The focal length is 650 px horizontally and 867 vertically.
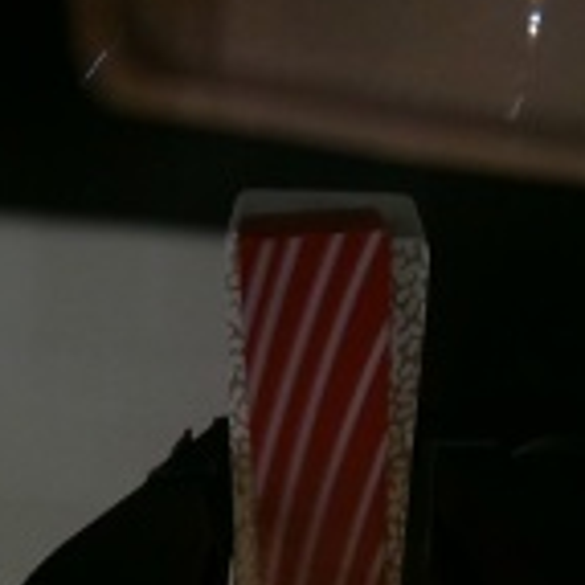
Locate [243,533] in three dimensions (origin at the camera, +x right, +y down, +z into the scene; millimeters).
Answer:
(-9, 34, 120)

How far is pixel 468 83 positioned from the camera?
19.0cm

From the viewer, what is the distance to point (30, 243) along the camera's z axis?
20.8 centimetres

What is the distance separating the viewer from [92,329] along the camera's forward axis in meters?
0.212

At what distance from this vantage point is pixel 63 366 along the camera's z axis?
0.710 feet

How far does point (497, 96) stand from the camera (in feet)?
0.624

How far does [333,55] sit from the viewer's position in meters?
0.191

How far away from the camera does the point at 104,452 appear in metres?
0.221

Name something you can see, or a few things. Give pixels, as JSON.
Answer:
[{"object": "salmon sushi", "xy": [333, 435]}]

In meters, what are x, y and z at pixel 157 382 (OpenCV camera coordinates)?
(-0.045, 0.023, 0.214)

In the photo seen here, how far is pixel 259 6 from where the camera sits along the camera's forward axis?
0.189 metres
